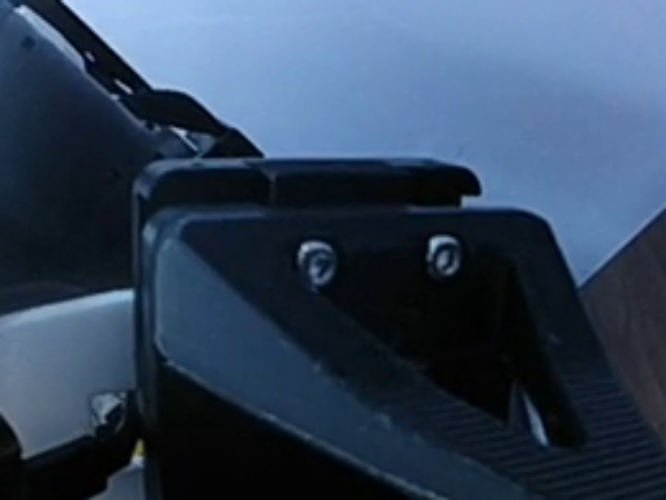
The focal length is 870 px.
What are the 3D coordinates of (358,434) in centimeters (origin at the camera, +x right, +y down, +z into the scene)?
(0.3, 2.1, 9.7)

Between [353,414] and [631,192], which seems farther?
[631,192]

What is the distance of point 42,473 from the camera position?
0.14 m

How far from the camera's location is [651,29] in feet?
2.14

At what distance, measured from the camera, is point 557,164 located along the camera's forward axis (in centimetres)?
69.8

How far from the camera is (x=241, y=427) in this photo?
14.0cm

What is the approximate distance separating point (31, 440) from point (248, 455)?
1.52 inches

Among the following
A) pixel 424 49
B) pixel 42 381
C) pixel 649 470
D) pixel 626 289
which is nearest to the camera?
pixel 649 470

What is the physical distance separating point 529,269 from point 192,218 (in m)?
0.05

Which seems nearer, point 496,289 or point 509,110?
point 496,289

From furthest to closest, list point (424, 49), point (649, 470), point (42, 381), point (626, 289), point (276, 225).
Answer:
point (424, 49) > point (626, 289) > point (42, 381) > point (276, 225) > point (649, 470)

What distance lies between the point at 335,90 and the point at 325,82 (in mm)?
11

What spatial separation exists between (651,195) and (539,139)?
10.9 cm

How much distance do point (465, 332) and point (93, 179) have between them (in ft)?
0.34

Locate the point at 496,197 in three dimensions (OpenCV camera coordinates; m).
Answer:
(0.136, -0.044, 0.714)

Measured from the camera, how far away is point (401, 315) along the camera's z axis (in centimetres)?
13.1

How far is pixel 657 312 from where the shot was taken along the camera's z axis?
0.56 meters

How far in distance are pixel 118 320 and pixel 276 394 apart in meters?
0.06

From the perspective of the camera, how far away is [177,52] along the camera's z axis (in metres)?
0.70

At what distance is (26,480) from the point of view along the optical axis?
4.95 inches

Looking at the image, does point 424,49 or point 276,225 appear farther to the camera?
point 424,49

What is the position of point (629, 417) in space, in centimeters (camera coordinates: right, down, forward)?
(3.5, 2.0, 9.6)

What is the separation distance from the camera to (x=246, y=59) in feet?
2.29
